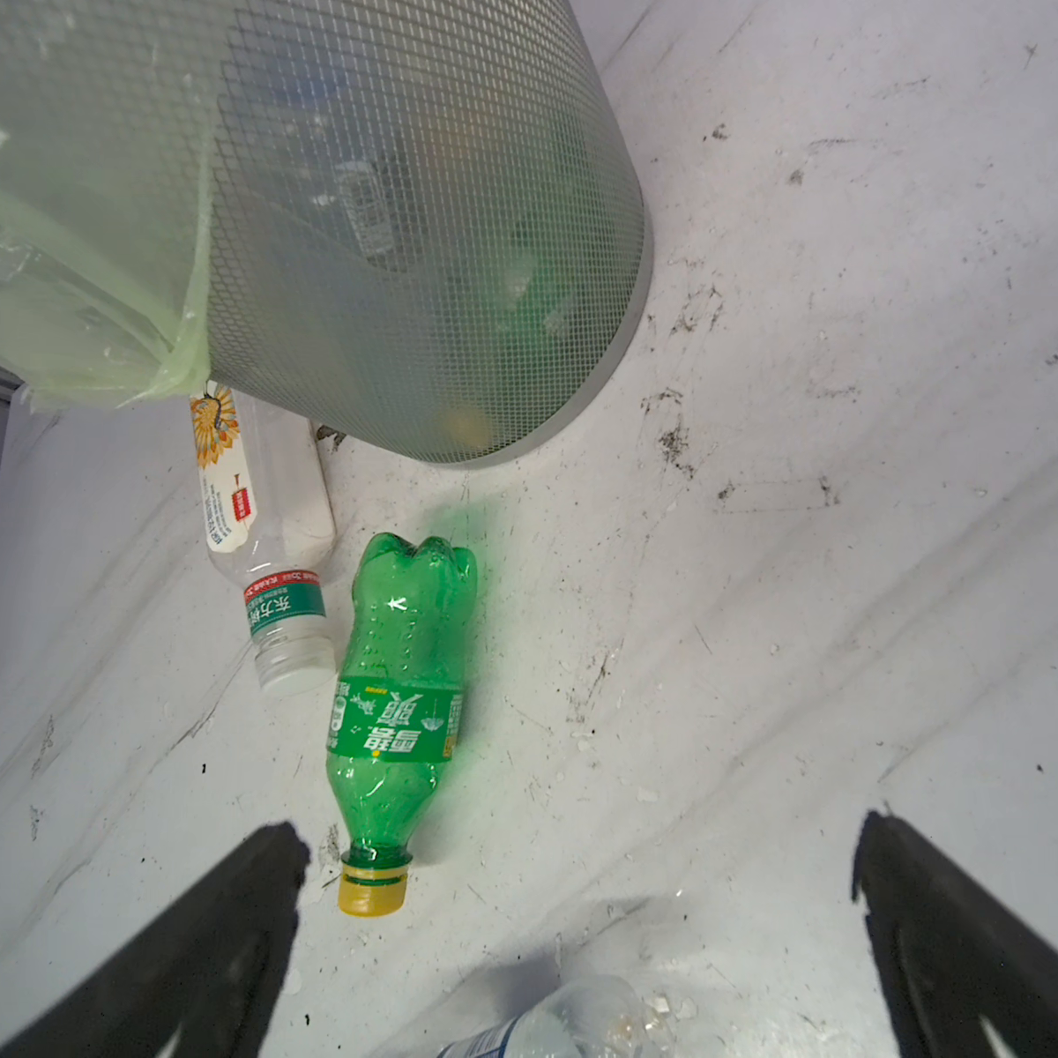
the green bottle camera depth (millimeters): 286
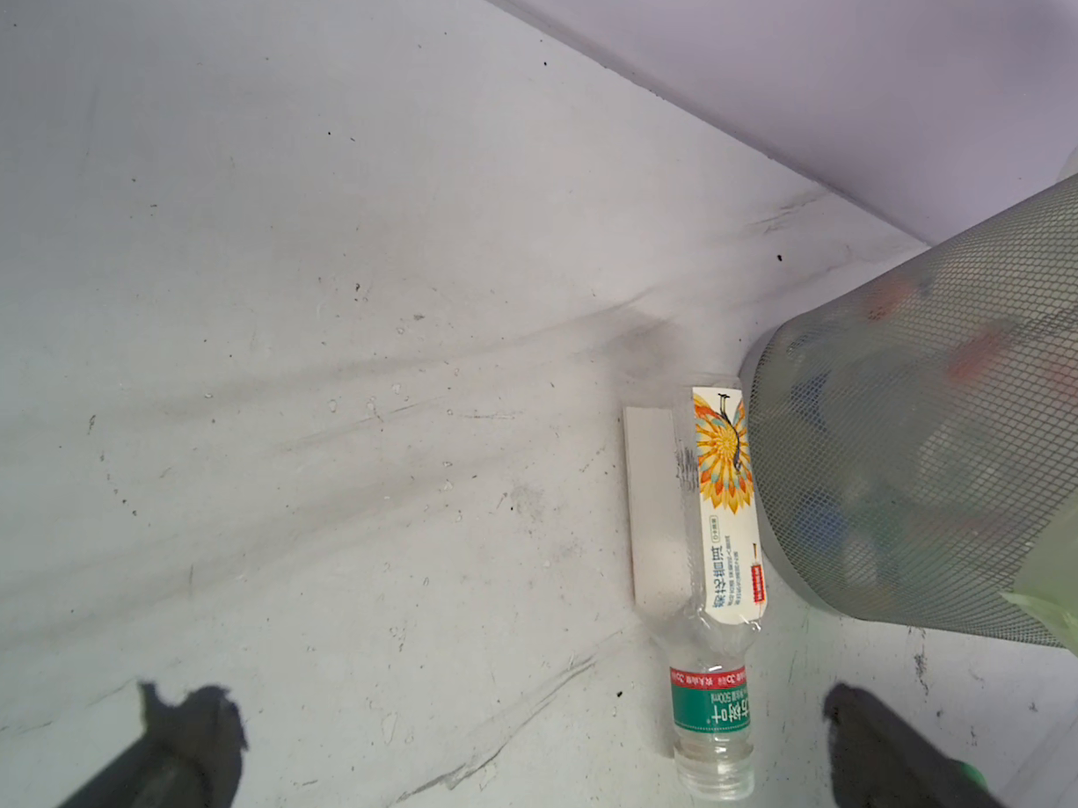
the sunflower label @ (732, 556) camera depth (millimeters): 307
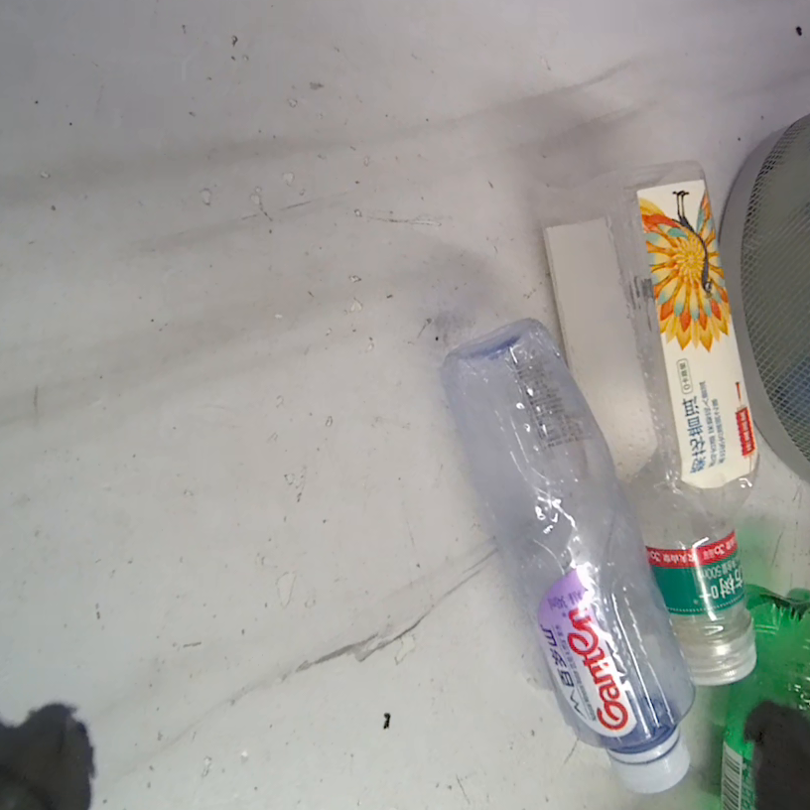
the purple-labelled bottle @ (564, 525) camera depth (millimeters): 253
